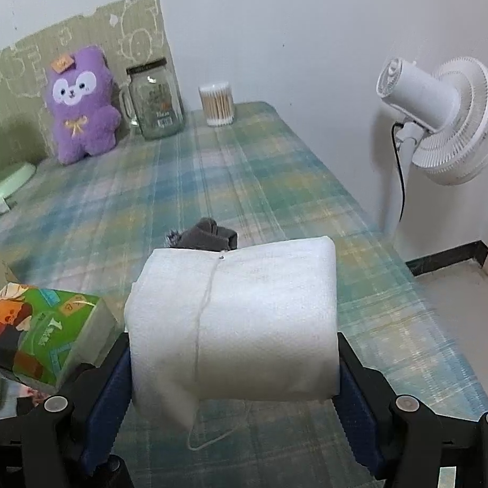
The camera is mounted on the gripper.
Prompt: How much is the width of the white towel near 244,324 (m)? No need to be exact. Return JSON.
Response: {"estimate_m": 0.07}

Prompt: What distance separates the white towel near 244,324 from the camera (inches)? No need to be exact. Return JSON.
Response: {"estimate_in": 4}

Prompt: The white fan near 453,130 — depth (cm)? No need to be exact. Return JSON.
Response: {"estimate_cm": 48}

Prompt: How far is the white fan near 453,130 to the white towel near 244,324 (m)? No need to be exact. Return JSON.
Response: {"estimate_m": 0.62}

